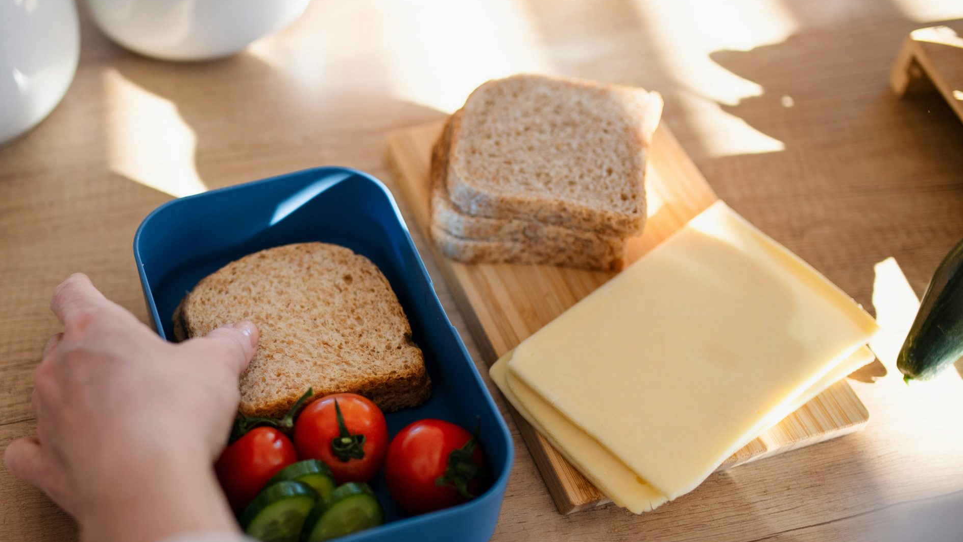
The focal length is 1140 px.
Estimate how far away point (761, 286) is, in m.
0.567
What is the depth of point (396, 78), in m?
0.716
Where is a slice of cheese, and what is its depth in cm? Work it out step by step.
Position in the image: (605, 458)
Edge pixels: (545, 438), (874, 359)
Apparent size = sqrt((874 - 545)^2 + (438 - 359)^2) = 338 px
Actual size ≈ 15.6 cm
Distance = focal length * actual size / apparent size = 1140 * 15.6 / 338 = 52.6 cm
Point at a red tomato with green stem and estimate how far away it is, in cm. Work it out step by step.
Position in the image: (256, 454)
Edge pixels: (227, 499), (308, 389)
Apparent size = sqrt((308 - 227)^2 + (499 - 389)^2) = 137 px
Actual size ≈ 5.9 cm
Distance = focal length * actual size / apparent size = 1140 * 5.9 / 137 = 49.1 cm
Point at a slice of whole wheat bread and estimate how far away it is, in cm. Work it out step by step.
Position in the image: (312, 326)
Edge pixels: (194, 287), (425, 366)
Apparent size = sqrt((425 - 194)^2 + (366 - 287)^2) = 244 px
Actual size ≈ 12.0 cm
Distance = focal length * actual size / apparent size = 1140 * 12.0 / 244 = 56.1 cm
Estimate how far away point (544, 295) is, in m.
0.606
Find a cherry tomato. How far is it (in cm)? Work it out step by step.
Position in the image: (435, 466)
Edge pixels: (385, 474), (485, 458)
Apparent size = sqrt((485 - 385)^2 + (474 - 458)^2) = 101 px
Actual size ≈ 4.3 cm
Distance = focal length * actual size / apparent size = 1140 * 4.3 / 101 = 48.5 cm
